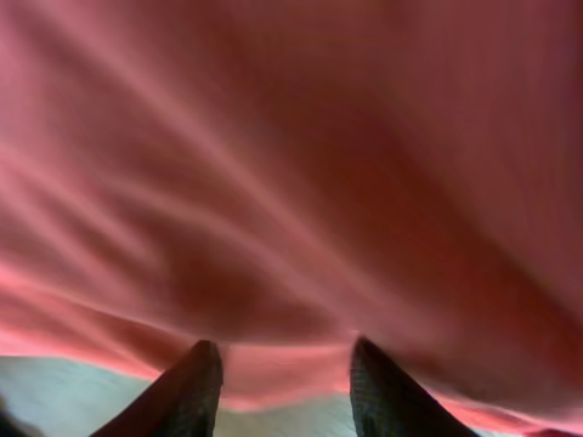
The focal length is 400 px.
What's the camera depth reading for the spot at column 394, row 223?
Its depth is about 0.093 meters.
What distance separates the spot at column 549, row 327 from the camera?
0.092 meters, roughly.
Let me know the depth of the spot at column 362, row 277.
Around 0.100 meters.
How far is the spot at column 549, row 327 to the spot at column 362, row 277?
About 0.044 meters, straight-line.
Quick one: depth of the spot at column 497, row 288?
About 0.091 meters.
What distance separates the spot at column 490, row 188 from the camera?
The depth is 0.082 meters.
How far do you reckon the spot at column 321, row 27 is from the spot at column 394, row 223?
Approximately 0.046 meters.
